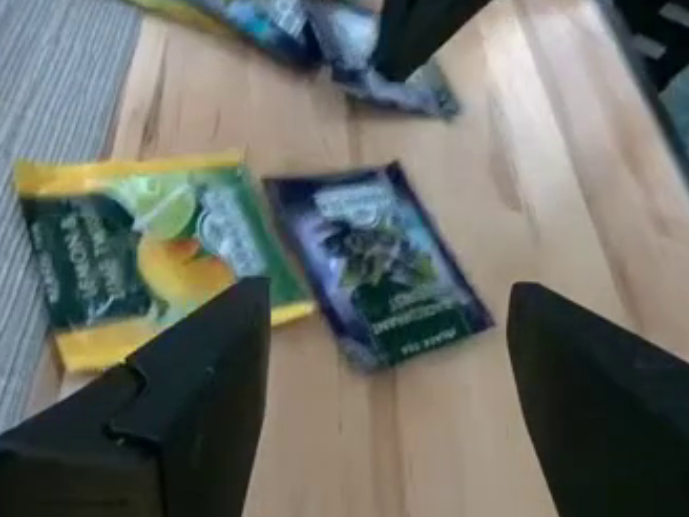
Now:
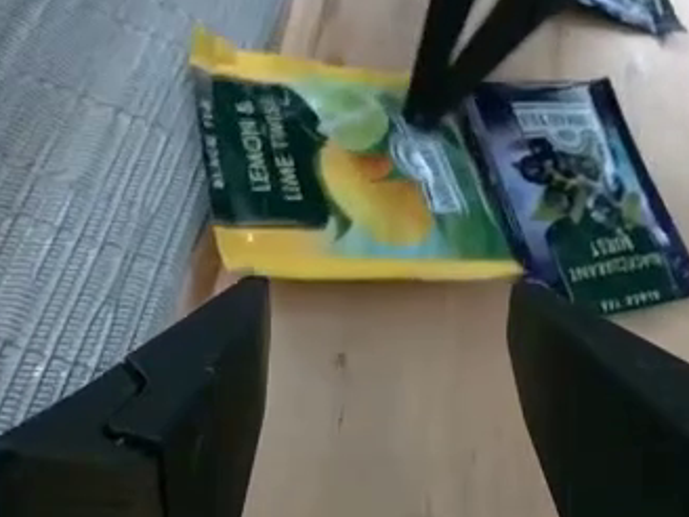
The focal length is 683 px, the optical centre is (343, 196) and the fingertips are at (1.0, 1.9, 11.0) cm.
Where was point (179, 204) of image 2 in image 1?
[23, 322]
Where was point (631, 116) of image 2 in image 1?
[422, 188]
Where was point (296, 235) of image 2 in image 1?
[123, 327]
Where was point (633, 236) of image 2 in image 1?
[427, 289]
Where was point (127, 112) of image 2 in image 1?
out of view
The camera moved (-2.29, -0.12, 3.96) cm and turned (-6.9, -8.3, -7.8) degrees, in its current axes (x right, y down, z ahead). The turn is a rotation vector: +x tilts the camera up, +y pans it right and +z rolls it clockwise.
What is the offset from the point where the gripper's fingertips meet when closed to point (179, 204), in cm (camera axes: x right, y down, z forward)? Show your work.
Match in image 1: (23, 322)
Lens distortion: small
With the camera's turn undone = (23, 322) rotated by (6.9, 8.3, 7.8) degrees = (132, 199)
Disparity in x = 132 − 179 = -47 px
Pixels from centre = 132 − 343 = -211 px
Depth = (focal length × move right − pixels from centre × move ahead) / disparity = (683 × (-2.29) − (-211) × 3.96) / (-47) = (-1564.07 − (-835.56)) / (-47) = -728.51 / (-47) = 15.5 cm
Right of the camera = (x − centre x) × depth / focal length = (179 − 343) × 15.5 / 683 = -3.7 cm
Down from the camera = (y − centre y) × depth / focal length = (204 − 196) × 15.5 / 683 = 0.2 cm
From the fingertips = (right, down, depth) − fingertips = (-3.7, 0.2, 15.5) − (1.0, 1.9, 11.0) = (-4.7, -1.7, 4.5) cm
If I closed now, would that point be between the fingertips? no
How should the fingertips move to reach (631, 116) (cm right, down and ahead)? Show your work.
Match in image 1: (422, 188)
Lens distortion: small
With the camera's turn undone = (422, 188) rotated by (6.9, 8.3, 7.8) degrees = (532, 122)
Disparity in x = 532 − 631 = -99 px
Pixels from centre = 532 − 343 = 189 px
Depth = (focal length × move right − pixels from centre × move ahead) / disparity = (683 × (-2.29) − 189 × 3.96) / (-99) = (-1564.07 − 748.44) / (-99) = -2312.51 / (-99) = 23.4 cm
Right of the camera = (x − centre x) × depth / focal length = (631 − 343) × 23.4 / 683 = 9.9 cm
Down from the camera = (y − centre y) × depth / focal length = (116 − 196) × 23.4 / 683 = -2.7 cm
From the fingertips = (right, down, depth) − fingertips = (9.9, -2.7, 23.4) − (1.0, 1.9, 11.0) = (8.9, -4.6, 12.4) cm
If I closed now, would that point be between the fingertips? no
